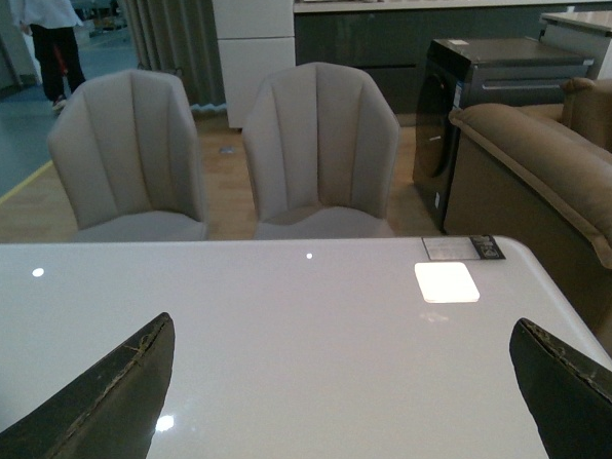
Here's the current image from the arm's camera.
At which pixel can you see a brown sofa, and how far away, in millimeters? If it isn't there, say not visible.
(555, 183), 1120 millimetres
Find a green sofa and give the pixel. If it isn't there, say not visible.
not visible
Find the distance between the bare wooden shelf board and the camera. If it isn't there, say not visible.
not visible
